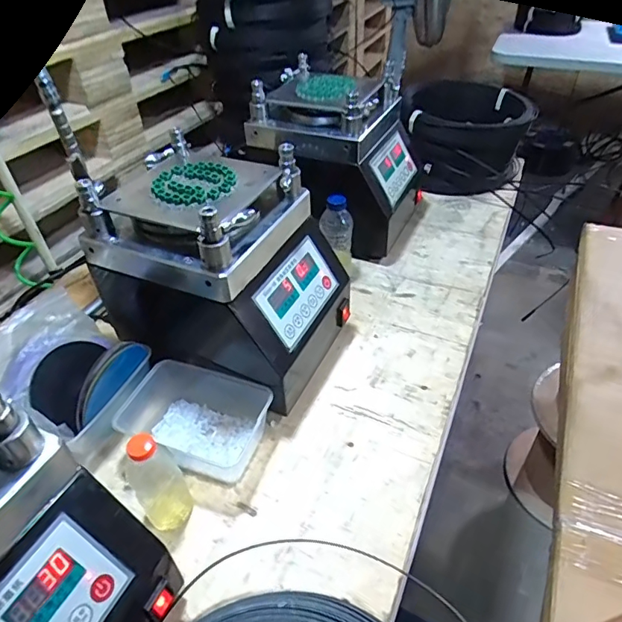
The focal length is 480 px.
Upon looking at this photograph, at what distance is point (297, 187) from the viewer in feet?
2.115

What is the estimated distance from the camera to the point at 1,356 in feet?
1.888

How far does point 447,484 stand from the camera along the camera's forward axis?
1.417 meters

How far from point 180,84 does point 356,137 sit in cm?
67.2

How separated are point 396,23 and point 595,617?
6.454 feet

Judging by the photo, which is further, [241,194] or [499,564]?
[499,564]

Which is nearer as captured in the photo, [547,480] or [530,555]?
[530,555]

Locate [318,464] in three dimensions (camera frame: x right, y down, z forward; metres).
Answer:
(0.009, 0.194, 0.609)

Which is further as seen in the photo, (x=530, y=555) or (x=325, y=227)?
(x=530, y=555)

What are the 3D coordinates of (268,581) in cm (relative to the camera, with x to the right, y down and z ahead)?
(-4.6, 28.8, 51.3)

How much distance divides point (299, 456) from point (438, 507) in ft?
3.087

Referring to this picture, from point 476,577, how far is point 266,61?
1.386 metres

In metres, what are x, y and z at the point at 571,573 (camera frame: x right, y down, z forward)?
(0.344, 0.346, 0.635)

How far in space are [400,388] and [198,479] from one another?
0.998ft

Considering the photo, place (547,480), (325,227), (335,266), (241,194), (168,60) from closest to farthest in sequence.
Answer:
(241,194) → (335,266) → (325,227) → (168,60) → (547,480)

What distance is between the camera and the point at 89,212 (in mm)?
572

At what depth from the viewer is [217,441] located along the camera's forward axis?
0.635m

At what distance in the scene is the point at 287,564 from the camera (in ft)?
1.698

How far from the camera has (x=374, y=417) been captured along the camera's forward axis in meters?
0.661

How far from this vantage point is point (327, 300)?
685mm

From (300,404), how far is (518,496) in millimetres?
1012

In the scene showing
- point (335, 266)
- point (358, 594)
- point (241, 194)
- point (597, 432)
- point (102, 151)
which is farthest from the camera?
point (102, 151)

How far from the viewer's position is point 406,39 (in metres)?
1.927
